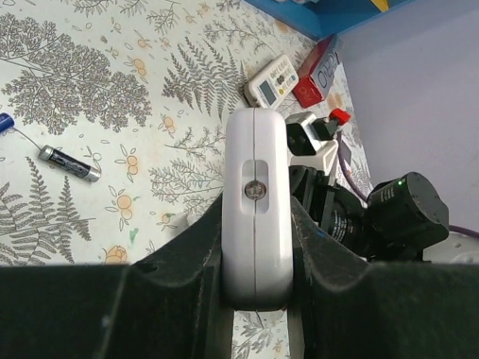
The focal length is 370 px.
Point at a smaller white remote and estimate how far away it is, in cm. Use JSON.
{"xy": [273, 83], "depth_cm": 49.3}
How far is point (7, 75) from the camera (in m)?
0.25
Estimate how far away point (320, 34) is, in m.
0.71
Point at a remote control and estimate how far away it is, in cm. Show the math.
Location: (256, 198)
Edges: (256, 109), (256, 309)
Size in the image = 309 − 109 = 200 px
True size ≈ 5.2 cm
Depth = focal length × true size ÷ size in the image = 370 × 5.2 ÷ 200 = 9.6 cm
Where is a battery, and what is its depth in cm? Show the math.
Location: (50, 154)
Edges: (40, 150), (98, 178)
Size in the image = √((98 − 40)² + (178 − 150)²) = 64 px
True size ≈ 4.3 cm
Depth = focal length × true size ÷ size in the image = 370 × 4.3 ÷ 64 = 24.9 cm
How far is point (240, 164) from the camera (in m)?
0.10
